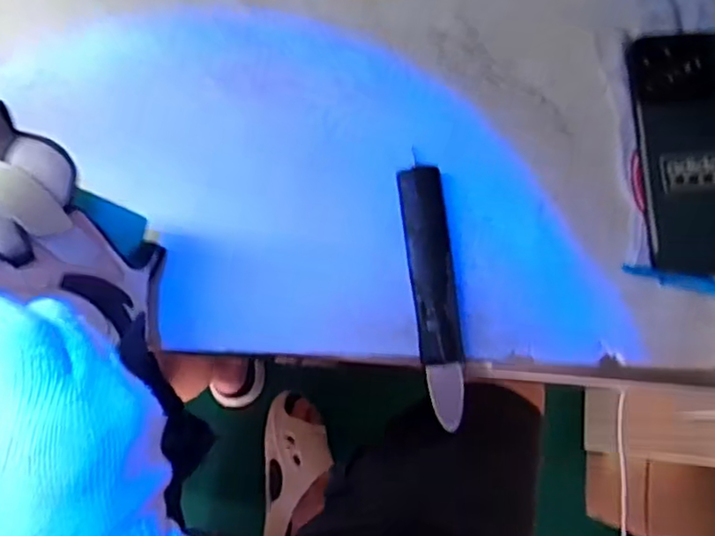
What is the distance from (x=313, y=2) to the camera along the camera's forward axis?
47.5 cm

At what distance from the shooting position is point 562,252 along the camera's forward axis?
1.397 ft

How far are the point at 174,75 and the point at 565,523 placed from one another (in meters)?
0.952

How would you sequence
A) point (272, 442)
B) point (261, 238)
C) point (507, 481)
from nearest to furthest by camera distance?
point (261, 238) → point (507, 481) → point (272, 442)

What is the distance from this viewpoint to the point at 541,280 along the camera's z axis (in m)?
0.423

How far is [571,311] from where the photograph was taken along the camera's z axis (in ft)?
1.369

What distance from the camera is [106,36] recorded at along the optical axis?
0.478 metres

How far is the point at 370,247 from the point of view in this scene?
0.431 m

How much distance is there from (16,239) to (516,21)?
34.8 cm

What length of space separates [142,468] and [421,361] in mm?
187

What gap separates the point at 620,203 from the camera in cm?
42.3

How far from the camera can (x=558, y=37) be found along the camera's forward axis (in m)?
0.451

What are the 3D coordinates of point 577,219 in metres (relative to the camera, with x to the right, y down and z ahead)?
(0.147, -0.033, 0.431)

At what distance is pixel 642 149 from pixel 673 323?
0.377 ft

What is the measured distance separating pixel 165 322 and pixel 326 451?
0.661 metres

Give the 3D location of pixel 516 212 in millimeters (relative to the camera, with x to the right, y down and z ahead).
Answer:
(107, -38, 434)

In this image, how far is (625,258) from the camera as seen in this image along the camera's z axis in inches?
16.37

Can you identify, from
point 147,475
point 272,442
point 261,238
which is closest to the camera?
point 147,475

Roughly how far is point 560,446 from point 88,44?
0.936m

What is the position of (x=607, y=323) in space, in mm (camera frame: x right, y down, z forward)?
(160, 35, 413)

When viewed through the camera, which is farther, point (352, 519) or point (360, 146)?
point (352, 519)

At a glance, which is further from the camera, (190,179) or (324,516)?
(324,516)

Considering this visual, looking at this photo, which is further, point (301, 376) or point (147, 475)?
point (301, 376)
